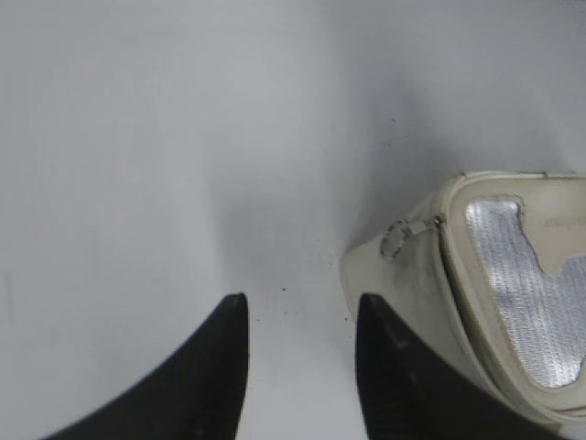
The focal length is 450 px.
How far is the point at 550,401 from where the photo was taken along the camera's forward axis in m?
0.24

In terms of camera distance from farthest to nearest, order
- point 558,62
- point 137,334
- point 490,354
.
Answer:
point 558,62 > point 137,334 > point 490,354

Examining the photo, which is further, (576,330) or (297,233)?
(297,233)

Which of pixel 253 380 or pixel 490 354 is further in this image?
pixel 253 380

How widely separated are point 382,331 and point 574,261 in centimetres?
23.5

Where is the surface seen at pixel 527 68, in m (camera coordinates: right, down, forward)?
(0.279, -0.162, 0.540)

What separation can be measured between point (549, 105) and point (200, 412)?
0.57 meters

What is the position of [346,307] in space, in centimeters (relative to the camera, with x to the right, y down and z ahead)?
(4.5, 8.5, 37.5)

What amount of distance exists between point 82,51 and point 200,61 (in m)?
0.10

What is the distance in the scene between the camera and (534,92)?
528 millimetres

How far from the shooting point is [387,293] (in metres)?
0.30

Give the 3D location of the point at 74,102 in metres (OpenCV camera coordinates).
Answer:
(-0.181, -0.085, 0.377)

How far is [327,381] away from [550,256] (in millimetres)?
184

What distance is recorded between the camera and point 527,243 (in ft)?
0.90

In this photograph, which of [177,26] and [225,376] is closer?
[225,376]

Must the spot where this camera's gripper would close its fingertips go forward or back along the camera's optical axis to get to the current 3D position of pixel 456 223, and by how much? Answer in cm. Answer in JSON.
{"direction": "forward", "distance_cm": 14.0}

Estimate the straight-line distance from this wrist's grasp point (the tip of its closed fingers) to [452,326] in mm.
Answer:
156

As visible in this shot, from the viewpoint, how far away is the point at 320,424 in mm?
338

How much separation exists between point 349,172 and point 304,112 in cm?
7.3

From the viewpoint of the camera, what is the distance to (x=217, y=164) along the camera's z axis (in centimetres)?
39.0

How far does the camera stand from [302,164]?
1.356 ft

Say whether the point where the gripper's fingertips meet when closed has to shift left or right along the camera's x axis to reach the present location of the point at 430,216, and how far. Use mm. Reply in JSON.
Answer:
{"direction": "right", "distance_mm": 77}

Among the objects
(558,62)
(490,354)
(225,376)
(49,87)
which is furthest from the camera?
(558,62)

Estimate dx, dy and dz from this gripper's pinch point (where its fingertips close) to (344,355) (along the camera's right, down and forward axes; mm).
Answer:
(39, 85, 241)

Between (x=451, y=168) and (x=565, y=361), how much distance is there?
0.794 ft

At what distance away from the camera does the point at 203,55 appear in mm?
427

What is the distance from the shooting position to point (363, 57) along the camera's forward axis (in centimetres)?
47.9
